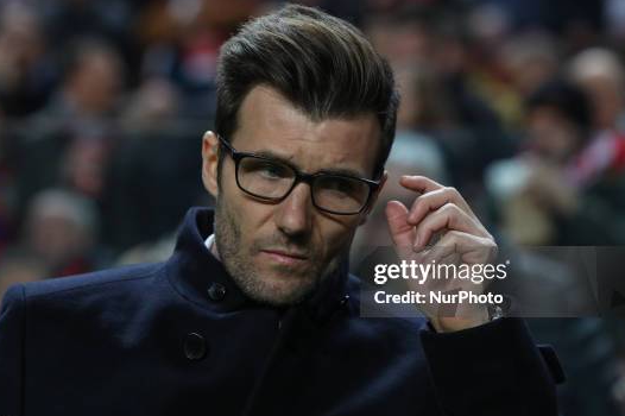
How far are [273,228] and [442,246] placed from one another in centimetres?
35

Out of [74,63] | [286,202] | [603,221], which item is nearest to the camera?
[286,202]

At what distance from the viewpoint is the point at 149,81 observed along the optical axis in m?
17.0

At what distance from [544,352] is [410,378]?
30cm

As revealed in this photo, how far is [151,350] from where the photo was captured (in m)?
6.05

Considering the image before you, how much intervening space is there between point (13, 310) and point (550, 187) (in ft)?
20.1

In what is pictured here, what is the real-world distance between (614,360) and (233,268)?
15.1 feet

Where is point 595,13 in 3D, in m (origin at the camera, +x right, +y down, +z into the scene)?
(1.90, -1.30, 19.10)

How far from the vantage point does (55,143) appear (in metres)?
12.8

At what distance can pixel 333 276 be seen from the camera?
6.16 meters

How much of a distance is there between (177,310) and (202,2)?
39.4ft

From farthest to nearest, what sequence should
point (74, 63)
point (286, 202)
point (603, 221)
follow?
point (74, 63) → point (603, 221) → point (286, 202)

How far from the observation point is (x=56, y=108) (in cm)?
1596

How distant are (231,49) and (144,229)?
20.7 ft

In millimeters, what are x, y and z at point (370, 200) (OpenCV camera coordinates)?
(121, -16, 5989)

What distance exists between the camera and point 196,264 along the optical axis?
621 centimetres

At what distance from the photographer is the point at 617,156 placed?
12524mm

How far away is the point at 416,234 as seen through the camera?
5.76 meters

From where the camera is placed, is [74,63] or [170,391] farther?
[74,63]

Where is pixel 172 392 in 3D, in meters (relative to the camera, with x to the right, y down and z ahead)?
(-0.29, 0.39, 5.95)

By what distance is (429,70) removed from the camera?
14.3m

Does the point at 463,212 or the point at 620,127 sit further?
the point at 620,127
